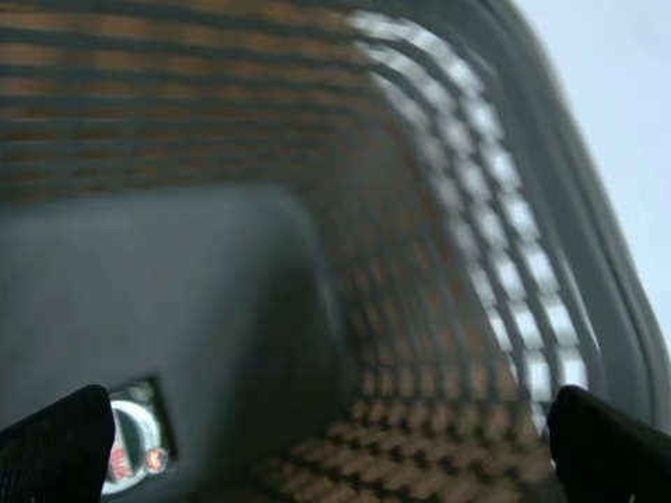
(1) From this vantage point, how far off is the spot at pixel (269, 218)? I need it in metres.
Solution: approximately 0.427 metres
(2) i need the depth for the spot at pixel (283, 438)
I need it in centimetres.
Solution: approximately 37.5 centimetres
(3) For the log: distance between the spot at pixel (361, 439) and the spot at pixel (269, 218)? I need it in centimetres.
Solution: approximately 20.9 centimetres
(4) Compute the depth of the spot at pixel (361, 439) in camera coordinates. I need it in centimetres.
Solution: approximately 35.3 centimetres
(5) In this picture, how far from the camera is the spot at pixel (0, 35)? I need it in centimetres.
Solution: approximately 18.2 centimetres
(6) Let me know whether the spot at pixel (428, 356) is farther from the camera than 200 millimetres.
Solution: yep
